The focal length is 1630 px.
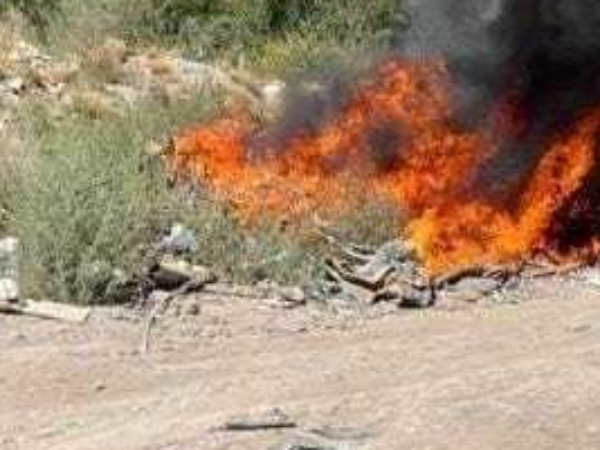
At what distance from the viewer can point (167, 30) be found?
2362 centimetres

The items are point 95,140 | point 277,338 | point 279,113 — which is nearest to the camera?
point 277,338

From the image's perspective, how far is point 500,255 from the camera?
12.7 m

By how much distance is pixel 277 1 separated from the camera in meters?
23.3

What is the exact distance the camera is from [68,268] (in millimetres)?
10489

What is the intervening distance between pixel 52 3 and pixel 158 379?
52.2 feet

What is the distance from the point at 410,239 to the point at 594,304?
2.08 m

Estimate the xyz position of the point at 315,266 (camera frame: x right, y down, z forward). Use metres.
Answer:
(0.11, 0.29, 11.68)

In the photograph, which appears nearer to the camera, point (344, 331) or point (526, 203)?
point (344, 331)

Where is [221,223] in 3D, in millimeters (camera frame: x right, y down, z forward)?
(-562, -11, 11686)

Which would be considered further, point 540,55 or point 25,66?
point 25,66

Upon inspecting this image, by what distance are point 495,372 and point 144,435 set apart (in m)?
2.10

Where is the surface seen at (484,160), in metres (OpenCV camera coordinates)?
(1.59, -0.56, 14.09)

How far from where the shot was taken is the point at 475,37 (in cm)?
1540

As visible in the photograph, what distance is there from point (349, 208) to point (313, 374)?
452cm

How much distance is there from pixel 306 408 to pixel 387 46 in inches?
362

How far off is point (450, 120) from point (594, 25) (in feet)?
5.53

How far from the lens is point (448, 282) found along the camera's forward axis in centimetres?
1188

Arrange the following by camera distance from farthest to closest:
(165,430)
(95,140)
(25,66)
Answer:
(25,66) > (95,140) > (165,430)

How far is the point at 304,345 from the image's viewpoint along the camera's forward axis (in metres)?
9.54

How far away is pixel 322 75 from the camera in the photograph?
1548 cm

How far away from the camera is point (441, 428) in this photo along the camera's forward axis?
7.38m

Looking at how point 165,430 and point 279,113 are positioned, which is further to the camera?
point 279,113
